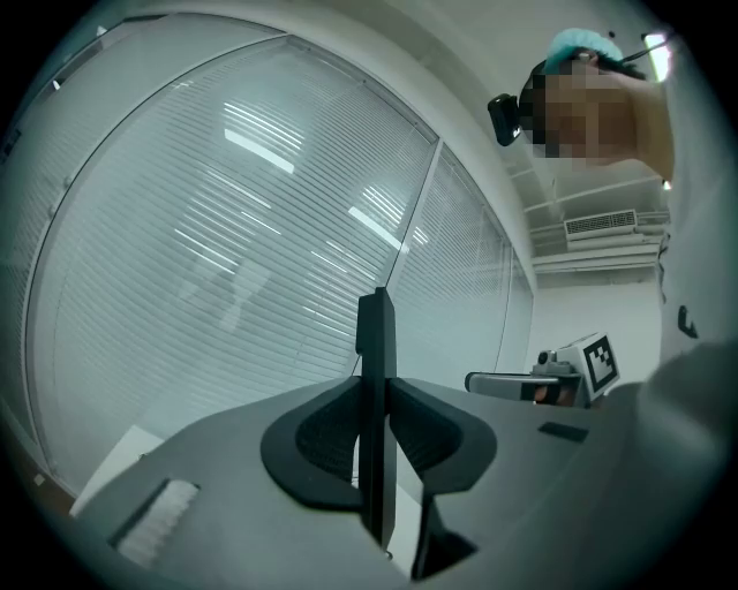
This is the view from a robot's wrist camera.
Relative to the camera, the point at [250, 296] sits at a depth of 370 mm.
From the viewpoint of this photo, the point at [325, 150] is 470 mm away.
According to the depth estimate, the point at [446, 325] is 718 mm from the camera.
